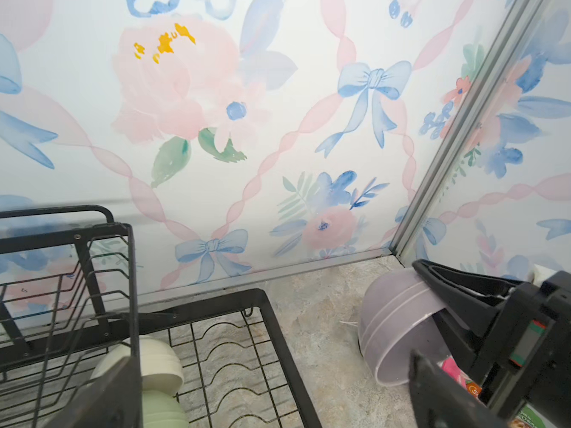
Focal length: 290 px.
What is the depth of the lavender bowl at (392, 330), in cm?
24.1
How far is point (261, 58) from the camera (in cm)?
40.2
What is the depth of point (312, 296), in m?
0.602
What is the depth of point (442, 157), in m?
0.644
